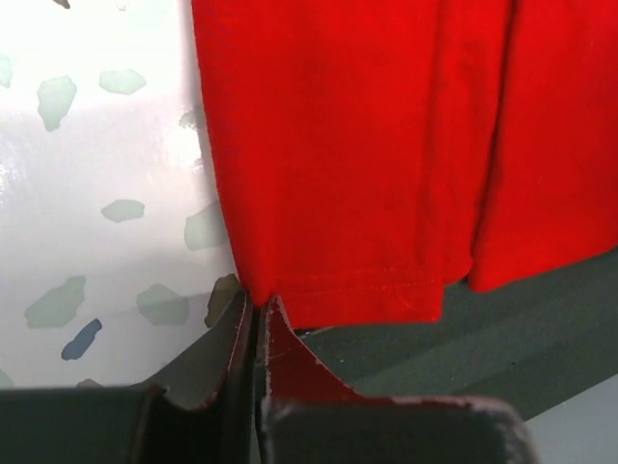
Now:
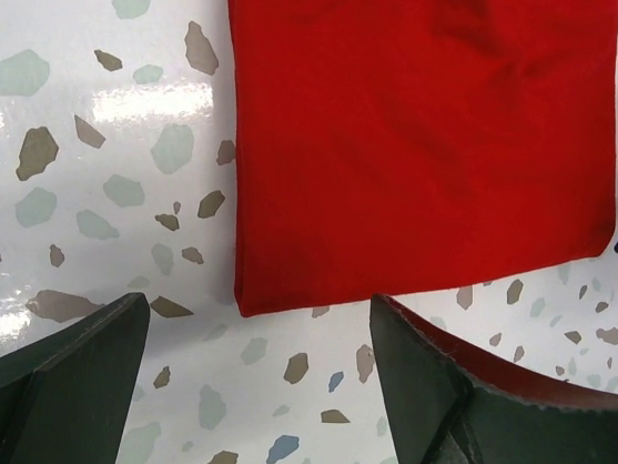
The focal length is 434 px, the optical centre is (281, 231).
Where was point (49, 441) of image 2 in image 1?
on the gripper
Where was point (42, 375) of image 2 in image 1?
on the gripper
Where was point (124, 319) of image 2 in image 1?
on the gripper
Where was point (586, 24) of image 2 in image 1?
out of view
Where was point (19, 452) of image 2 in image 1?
on the gripper
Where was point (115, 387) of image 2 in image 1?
on the gripper
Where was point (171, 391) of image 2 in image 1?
out of view
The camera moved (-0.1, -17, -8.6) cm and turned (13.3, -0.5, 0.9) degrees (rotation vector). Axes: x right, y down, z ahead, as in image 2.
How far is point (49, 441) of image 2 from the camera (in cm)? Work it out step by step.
Match in image 1: it moves with the camera, so can't triangulate
Depth by eye: about 8.3 cm
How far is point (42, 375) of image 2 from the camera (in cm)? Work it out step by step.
Match in image 1: it moves with the camera, so can't triangulate
Depth by eye: about 8.1 cm
